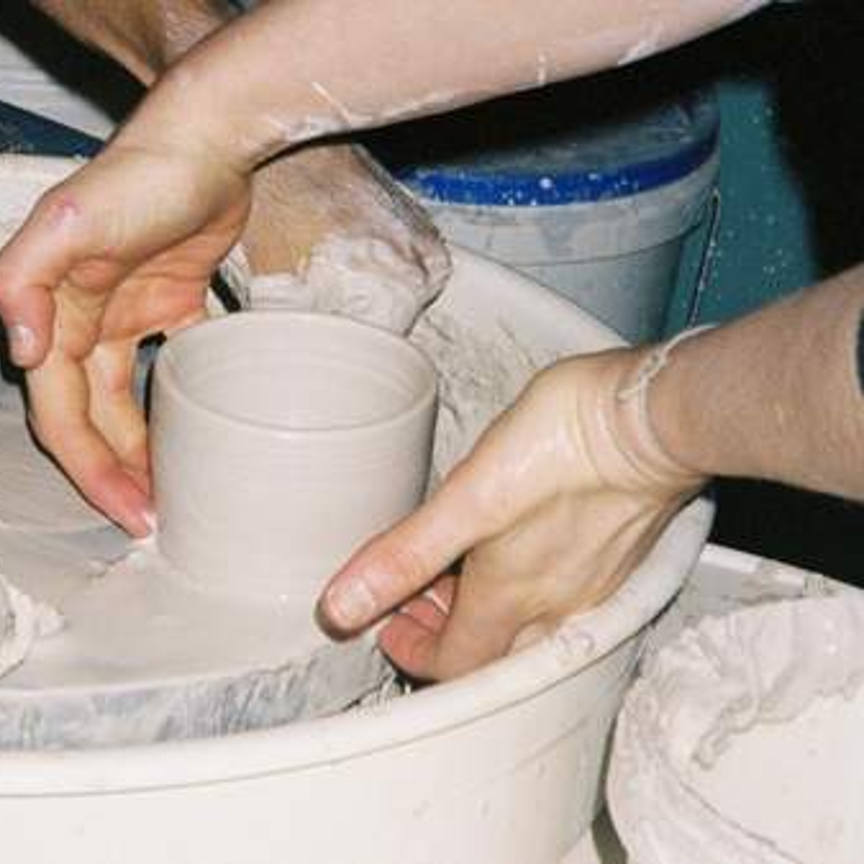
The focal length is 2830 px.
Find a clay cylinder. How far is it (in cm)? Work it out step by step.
Location: (285, 447)
Endpoints: (162, 552), (406, 342)
Apparent size = √((406 − 162)² + (552 − 342)²) = 322 px
Real size ≈ 12.9 cm
Distance from the camera = focal length × real size / apparent size = 2830 × 12.9 / 322 = 113.4 cm
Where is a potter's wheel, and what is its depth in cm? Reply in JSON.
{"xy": [47, 549], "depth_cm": 118.9}
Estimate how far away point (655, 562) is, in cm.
107.3
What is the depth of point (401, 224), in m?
1.28
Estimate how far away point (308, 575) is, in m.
1.14
